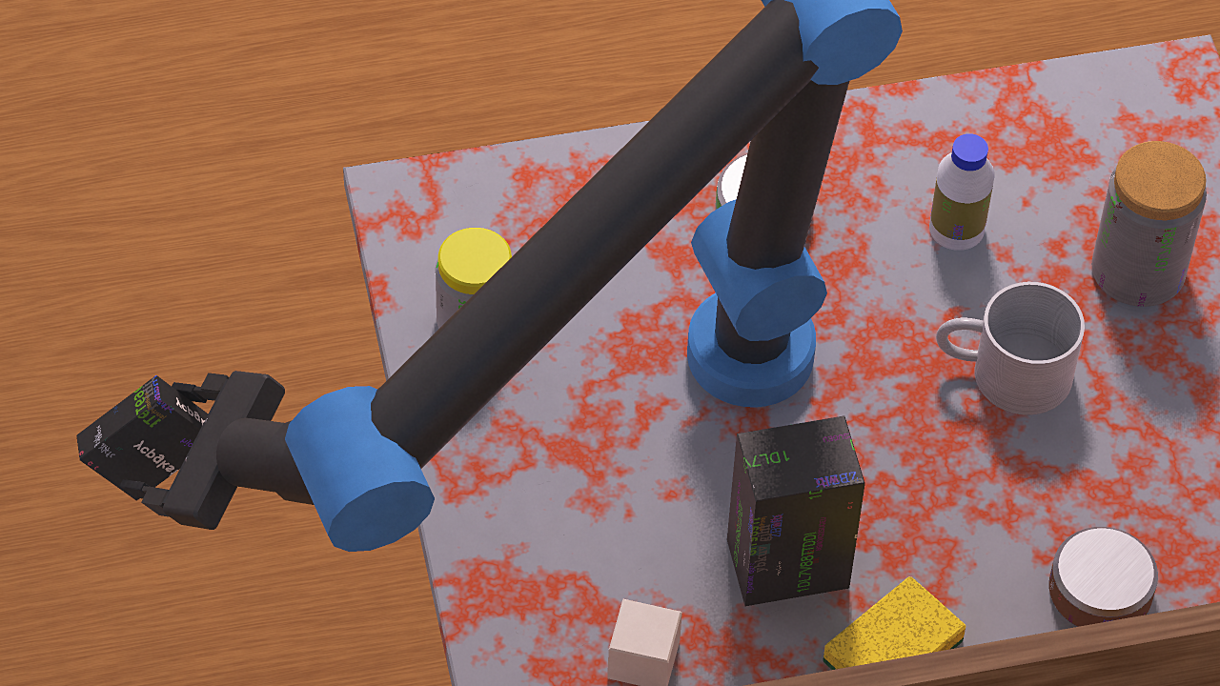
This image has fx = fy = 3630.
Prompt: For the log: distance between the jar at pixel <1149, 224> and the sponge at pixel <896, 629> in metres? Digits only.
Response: 0.41

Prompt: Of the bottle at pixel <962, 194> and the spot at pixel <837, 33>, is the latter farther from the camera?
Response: No

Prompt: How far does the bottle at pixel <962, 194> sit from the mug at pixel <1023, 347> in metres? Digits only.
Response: 0.14

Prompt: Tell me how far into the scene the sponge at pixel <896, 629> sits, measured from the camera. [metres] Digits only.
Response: 2.90

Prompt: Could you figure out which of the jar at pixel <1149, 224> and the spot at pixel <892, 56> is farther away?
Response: spot at pixel <892, 56>

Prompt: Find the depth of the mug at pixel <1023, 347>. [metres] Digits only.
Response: 3.09

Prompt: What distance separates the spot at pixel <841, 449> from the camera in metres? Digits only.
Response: 2.84

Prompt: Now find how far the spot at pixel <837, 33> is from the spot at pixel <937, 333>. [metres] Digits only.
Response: 0.44

